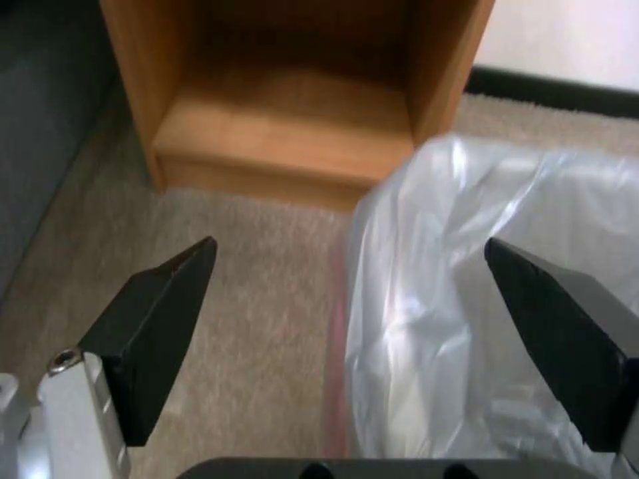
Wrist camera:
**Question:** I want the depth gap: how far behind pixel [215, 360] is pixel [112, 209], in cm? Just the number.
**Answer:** 7.8

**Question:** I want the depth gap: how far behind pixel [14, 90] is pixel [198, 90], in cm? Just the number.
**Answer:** 10.8

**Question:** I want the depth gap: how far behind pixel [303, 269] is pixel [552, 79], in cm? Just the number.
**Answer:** 23.0

